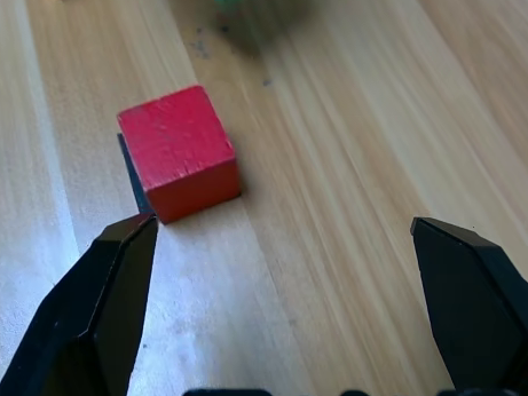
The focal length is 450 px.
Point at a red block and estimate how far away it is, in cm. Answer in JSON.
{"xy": [180, 149], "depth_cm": 18.2}
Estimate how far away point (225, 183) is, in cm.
19.7
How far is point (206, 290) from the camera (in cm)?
19.9
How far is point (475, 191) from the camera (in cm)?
21.6
